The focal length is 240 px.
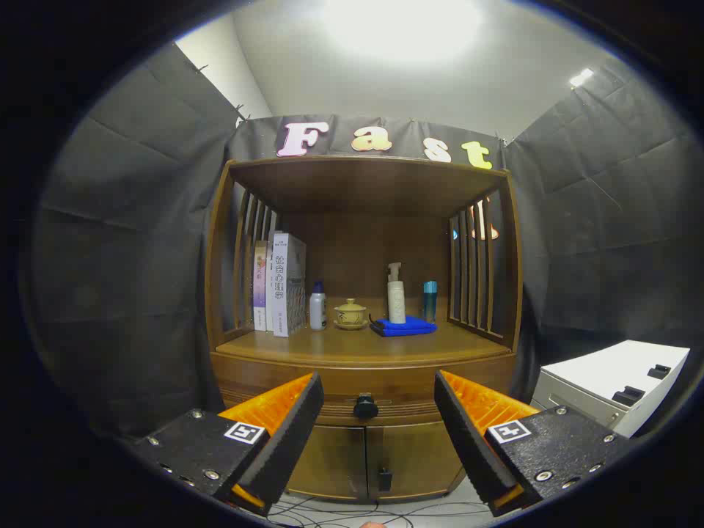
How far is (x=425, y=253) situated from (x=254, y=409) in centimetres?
67.7

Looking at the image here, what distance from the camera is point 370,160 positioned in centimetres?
38.2

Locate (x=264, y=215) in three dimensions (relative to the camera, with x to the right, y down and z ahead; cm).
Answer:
(-23.0, -14.4, 58.7)

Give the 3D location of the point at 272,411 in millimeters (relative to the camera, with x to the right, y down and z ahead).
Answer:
(-42, 83, 93)

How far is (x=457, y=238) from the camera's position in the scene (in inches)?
25.50

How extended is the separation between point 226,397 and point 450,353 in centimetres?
41.2

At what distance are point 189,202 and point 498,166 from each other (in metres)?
1.778

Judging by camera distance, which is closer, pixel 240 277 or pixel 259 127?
pixel 240 277

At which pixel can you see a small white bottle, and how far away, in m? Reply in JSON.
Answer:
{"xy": [317, 306], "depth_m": 0.553}

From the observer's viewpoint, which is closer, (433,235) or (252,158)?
(433,235)

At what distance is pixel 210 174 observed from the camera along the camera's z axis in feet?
3.309

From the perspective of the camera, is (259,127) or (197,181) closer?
(197,181)

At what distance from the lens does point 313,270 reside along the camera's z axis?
0.701 metres

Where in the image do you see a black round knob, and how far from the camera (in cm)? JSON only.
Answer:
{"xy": [366, 405], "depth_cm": 27.7}

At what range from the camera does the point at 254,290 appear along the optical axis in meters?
0.527

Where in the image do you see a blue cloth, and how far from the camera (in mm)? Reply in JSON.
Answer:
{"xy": [404, 328], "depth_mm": 516}

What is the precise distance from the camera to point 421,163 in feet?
1.242

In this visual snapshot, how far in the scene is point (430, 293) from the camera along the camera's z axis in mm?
587

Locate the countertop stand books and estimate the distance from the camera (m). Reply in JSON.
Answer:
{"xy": [282, 284], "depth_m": 0.485}

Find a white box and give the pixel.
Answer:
[610,384]

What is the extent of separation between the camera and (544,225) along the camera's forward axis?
0.920m

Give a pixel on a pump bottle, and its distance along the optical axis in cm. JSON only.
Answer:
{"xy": [396, 295], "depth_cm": 59.9}

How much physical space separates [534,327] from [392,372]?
1.021 metres
